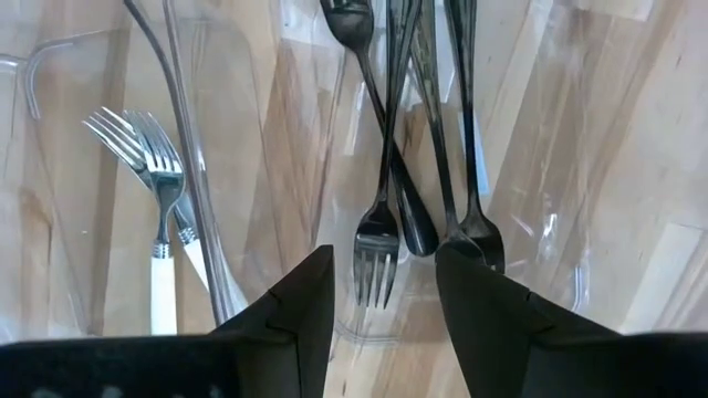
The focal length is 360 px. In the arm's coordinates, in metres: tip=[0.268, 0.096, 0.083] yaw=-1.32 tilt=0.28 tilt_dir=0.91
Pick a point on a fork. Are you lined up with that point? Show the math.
Fork: at (377, 241)
Spot straight below the gripper: (408, 210)
Offset right in the picture ≈ -0.016 m
Offset up in the picture ≈ -0.018 m
Picture right, in the arm's axes = (cos(yaw), sin(yaw)) = (cos(-1.32), sin(-1.32)) = (0.248, -0.969)
Picture up, in the arm's axes = (-sin(yaw), cos(yaw)) = (0.969, 0.248)
Move = offset right · picture right + offset up · picture up = -0.016 · (0.248, -0.969) + (-0.018) · (0.969, 0.248) = (-0.021, 0.011) m
New position = tip + move = (0.268, 0.096) + (-0.021, 0.011) = (0.247, 0.107) m
Length of the move = √((-0.021)² + 0.011²) = 0.024 m
Lined up (within 0.02 m)? 0.024 ≥ 0.02, so no
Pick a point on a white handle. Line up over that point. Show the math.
White handle: at (163, 296)
Spot straight below the gripper: (408, 210)
Offset right in the picture ≈ -0.157 m
Offset up in the picture ≈ -0.063 m
Picture right, in the arm's axes = (cos(yaw), sin(yaw)) = (cos(-1.32), sin(-1.32)) = (0.248, -0.969)
Picture up, in the arm's axes = (-sin(yaw), cos(yaw)) = (0.969, 0.248)
Move = offset right · picture right + offset up · picture up = -0.157 · (0.248, -0.969) + (-0.063) · (0.969, 0.248) = (-0.100, 0.137) m
New position = tip + move = (0.268, 0.096) + (-0.100, 0.137) = (0.168, 0.233) m
Length of the move = √((-0.100)² + 0.137²) = 0.170 m
Lined up before moving (within 0.02 m)? 0.170 ≥ 0.02, so no
